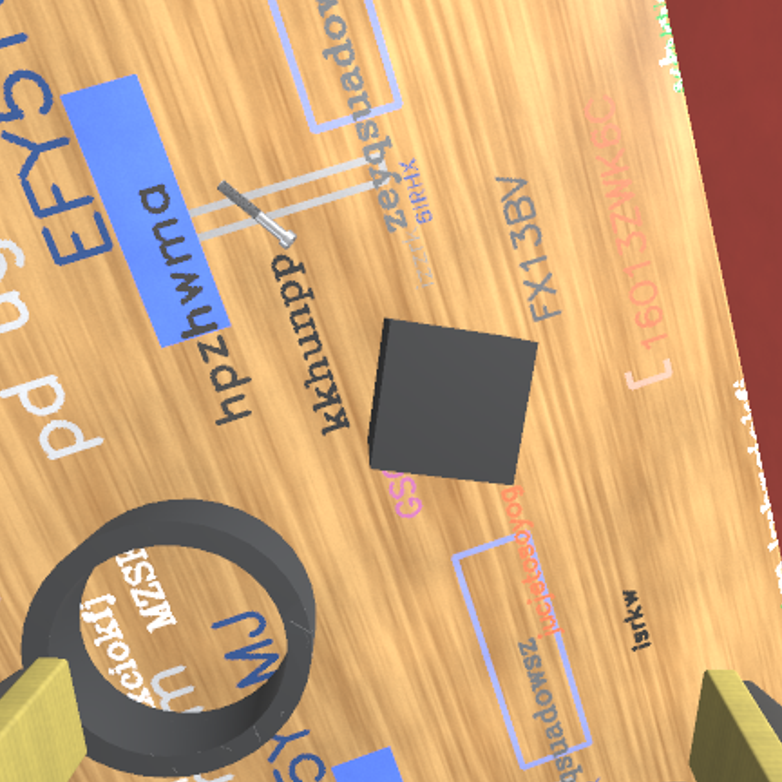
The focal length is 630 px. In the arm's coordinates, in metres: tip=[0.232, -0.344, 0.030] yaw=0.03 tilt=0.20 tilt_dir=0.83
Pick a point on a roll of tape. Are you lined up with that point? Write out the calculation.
Roll of tape: at (149, 728)
Going straight down, the gripper lands at: (369, 491)
Error right in the image ≈ -0.080 m
Error up in the image ≈ -0.083 m
Image right, in the arm's axes = (cos(yaw), sin(yaw)) = (cos(0.03), sin(0.03)) = (1.000, 0.030)
Image up, in the arm's axes = (-sin(yaw), cos(yaw)) = (-0.030, 1.000)
Move = error right × image right + error up × image up = -0.080 × (1.000, 0.030) + (-0.083) × (-0.030, 1.000) = (-0.078, -0.085) m
Goal = tip + move = (0.232, -0.344) + (-0.078, -0.085) = (0.154, -0.429) m
Length of the move = √((-0.078)² + (-0.085)²) = 0.115 m
Lined up (within 0.02 m)? 0.115 ≥ 0.02, so no
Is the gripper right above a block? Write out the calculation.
Block: at (449, 402)
Going straight down, the gripper lands at: (369, 491)
Error right in the image ≈ 0.022 m
Error up in the image ≈ 0.040 m
Image right, in the arm's axes = (cos(yaw), sin(yaw)) = (cos(0.03), sin(0.03)) = (1.000, 0.030)
Image up, in the arm's axes = (-sin(yaw), cos(yaw)) = (-0.030, 1.000)
Move = error right × image right + error up × image up = 0.022 × (1.000, 0.030) + 0.040 × (-0.030, 1.000) = (0.021, 0.041) m
Goal = tip + move = (0.232, -0.344) + (0.021, 0.041) = (0.253, -0.303) m
Length of the move = √(0.021² + 0.041²) = 0.046 m
Lined up (within 0.02 m)? 0.046 ≥ 0.02, so no
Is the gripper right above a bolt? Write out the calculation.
Bolt: at (257, 216)
Going straight down, the gripper lands at: (369, 491)
Error right in the image ≈ -0.036 m
Error up in the image ≈ 0.096 m
Image right, in the arm's axes = (cos(yaw), sin(yaw)) = (cos(0.03), sin(0.03)) = (1.000, 0.030)
Image up, in the arm's axes = (-sin(yaw), cos(yaw)) = (-0.030, 1.000)
Move = error right × image right + error up × image up = -0.036 × (1.000, 0.030) + 0.096 × (-0.030, 1.000) = (-0.039, 0.095) m
Goal = tip + move = (0.232, -0.344) + (-0.039, 0.095) = (0.193, -0.249) m
Length of the move = √((-0.039)² + 0.095²) = 0.103 m
Lined up (within 0.02 m)? 0.103 ≥ 0.02, so no
